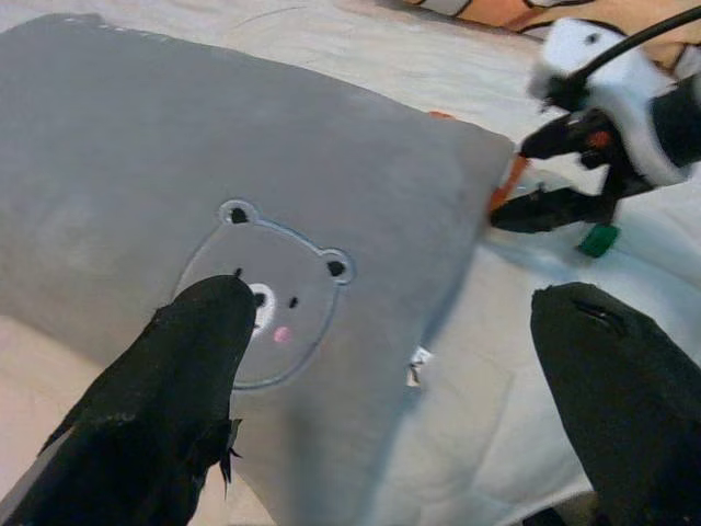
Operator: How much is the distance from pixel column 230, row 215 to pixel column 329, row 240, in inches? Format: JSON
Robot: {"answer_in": 1.9}
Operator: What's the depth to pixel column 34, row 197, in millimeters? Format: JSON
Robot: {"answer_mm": 230}
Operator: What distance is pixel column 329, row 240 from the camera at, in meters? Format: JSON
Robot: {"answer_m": 0.220}
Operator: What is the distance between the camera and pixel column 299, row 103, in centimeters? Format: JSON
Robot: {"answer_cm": 26.2}
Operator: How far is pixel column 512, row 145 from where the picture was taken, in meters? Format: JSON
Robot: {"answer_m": 0.297}
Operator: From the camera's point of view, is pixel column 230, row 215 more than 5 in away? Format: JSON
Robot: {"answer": true}
